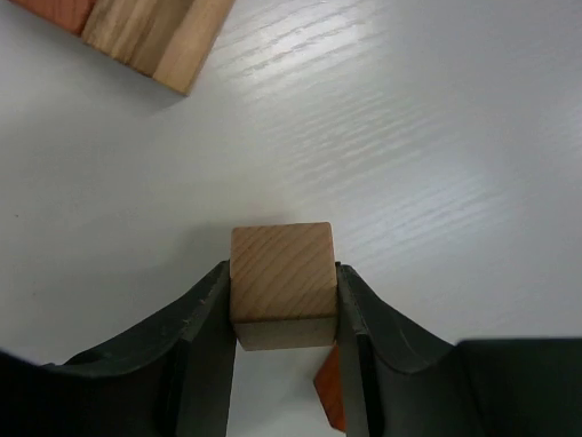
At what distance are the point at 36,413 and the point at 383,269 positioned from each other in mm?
149

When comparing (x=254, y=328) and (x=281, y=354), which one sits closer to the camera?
(x=254, y=328)

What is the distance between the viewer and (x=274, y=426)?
0.19m

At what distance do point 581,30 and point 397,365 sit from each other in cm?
17.4

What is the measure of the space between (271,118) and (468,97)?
0.08 meters

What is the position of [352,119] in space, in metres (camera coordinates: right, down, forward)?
(0.023, -0.036, 0.163)

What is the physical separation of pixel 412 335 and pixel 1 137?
137 millimetres

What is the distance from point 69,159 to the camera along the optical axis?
148mm

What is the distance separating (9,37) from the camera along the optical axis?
0.449 ft

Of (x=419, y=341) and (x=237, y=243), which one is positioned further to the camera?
(x=237, y=243)

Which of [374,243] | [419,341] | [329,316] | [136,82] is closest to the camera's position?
[419,341]

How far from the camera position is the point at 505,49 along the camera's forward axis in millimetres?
167

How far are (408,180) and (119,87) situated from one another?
0.354 feet

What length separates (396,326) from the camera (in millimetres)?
90

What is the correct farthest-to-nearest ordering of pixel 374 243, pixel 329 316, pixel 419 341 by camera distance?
pixel 374 243
pixel 329 316
pixel 419 341

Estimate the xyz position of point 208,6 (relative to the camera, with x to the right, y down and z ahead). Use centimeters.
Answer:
(-2.2, -5.6, 11.9)

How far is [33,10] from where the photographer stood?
11.3 cm

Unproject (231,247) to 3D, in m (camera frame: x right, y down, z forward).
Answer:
(-0.018, 0.009, 0.134)

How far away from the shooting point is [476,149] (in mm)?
175

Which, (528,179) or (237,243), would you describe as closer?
(237,243)

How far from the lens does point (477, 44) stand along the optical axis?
6.48 inches

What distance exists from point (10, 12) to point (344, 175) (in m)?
0.12

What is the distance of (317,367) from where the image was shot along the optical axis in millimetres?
184
